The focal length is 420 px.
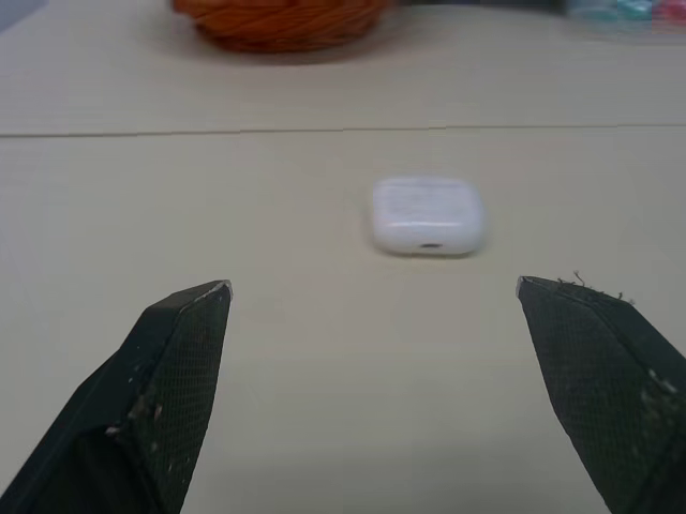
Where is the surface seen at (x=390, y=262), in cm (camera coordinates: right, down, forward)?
(2.2, 0.3, 19.5)

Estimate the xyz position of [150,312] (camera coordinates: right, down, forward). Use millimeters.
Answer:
(-34, 10, 73)

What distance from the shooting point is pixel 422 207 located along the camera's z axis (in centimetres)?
20.2

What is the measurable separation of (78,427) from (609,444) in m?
0.082

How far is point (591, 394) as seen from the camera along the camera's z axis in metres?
0.074

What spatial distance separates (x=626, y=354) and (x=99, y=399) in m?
0.080

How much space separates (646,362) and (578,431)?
23 mm

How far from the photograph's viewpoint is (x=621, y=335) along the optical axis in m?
0.067

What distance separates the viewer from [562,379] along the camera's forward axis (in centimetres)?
8.3

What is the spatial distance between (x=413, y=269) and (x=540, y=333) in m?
0.102

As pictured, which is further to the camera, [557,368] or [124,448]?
[557,368]

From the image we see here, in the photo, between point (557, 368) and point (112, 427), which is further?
point (557, 368)

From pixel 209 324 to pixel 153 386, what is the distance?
2.4 centimetres

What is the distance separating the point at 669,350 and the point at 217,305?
8.3cm

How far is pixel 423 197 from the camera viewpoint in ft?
0.679

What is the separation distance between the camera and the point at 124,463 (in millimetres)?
58

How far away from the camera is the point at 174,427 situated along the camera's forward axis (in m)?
0.067

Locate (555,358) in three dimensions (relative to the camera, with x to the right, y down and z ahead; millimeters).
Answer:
(44, 21, 86)

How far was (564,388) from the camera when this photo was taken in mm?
82

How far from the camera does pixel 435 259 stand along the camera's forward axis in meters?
0.197
